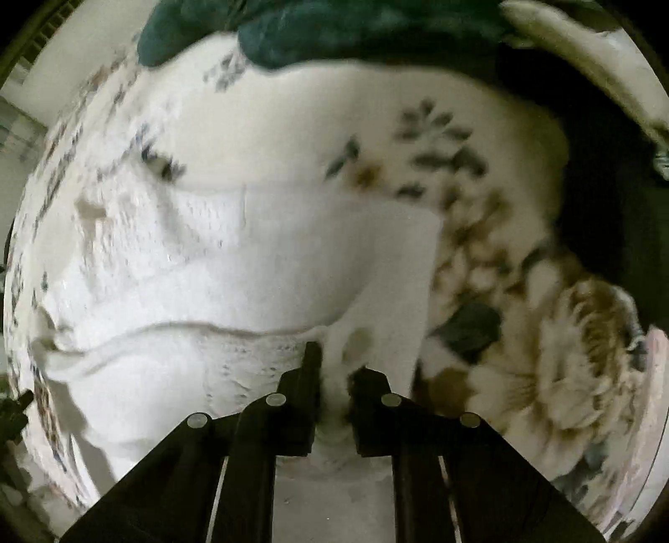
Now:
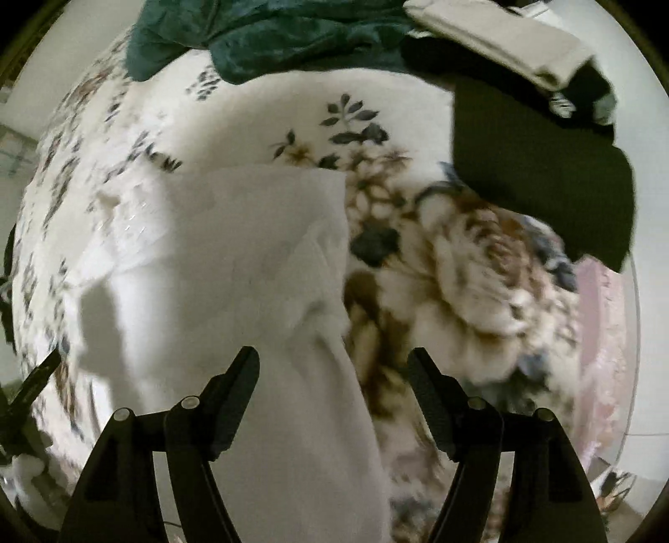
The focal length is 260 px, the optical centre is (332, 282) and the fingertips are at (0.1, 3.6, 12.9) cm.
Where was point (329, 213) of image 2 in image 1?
[413, 270]
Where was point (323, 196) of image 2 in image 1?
[408, 244]
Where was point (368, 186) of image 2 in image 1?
[467, 239]
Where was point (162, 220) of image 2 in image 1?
[152, 250]
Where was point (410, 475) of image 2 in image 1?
out of view
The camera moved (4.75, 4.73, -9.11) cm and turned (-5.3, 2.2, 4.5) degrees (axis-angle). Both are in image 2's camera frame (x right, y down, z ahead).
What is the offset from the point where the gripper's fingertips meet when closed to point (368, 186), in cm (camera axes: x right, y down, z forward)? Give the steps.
Same point in image 1: (467, 239)
Lens distortion: too large to triangulate
Depth ≈ 25.1 cm
Right of the camera ≈ 3.7 cm
Down from the camera ≈ -9.8 cm
From the fingertips = (right, down, depth) - fingertips = (3.7, -9.8, 25.1) - (0.1, 3.6, 12.9) = (3.6, -13.4, 12.2) cm
Would closing now pinch that exact spot? no
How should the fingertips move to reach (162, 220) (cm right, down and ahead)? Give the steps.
Same point in image 1: (152, 250)
Lens distortion: too large to triangulate
Depth ≈ 25.2 cm
Right of the camera ≈ -20.0 cm
Down from the camera ≈ -7.3 cm
From the fingertips = (right, down, depth) - fingertips = (-20.0, -7.3, 25.2) - (0.1, 3.6, 12.9) = (-20.1, -10.9, 12.3) cm
Would closing now pinch that exact spot? no
